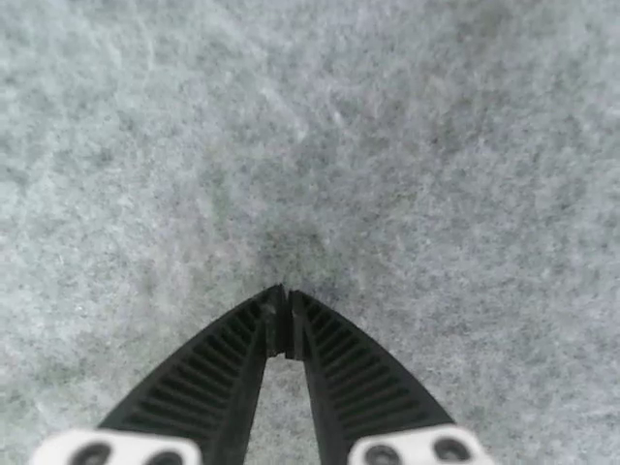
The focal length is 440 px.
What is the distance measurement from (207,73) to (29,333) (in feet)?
0.301

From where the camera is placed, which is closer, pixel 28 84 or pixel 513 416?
pixel 28 84

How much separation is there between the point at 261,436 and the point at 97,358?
55 mm

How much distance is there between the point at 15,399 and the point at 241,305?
0.265 ft

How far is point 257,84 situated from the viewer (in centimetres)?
11.3

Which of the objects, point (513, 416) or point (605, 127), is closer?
point (605, 127)

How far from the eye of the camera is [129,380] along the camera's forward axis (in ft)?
0.429

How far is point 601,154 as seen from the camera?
0.118 meters

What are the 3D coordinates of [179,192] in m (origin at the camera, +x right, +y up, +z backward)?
(-0.038, 0.011, -0.119)

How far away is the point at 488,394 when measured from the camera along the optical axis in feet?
0.443

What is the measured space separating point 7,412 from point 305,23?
14.3 centimetres

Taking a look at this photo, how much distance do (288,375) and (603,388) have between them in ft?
0.320

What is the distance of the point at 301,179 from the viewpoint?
4.66 inches

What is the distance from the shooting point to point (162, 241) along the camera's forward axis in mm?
122

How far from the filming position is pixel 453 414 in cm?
13.7

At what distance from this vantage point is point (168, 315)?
0.127 m

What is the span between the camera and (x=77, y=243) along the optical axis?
0.122 m

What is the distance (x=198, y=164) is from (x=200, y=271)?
0.099 ft

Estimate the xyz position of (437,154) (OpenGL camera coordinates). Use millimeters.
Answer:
(32, 21, -118)

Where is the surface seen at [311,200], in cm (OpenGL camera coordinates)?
(-0.2, 0.9, -12.0)
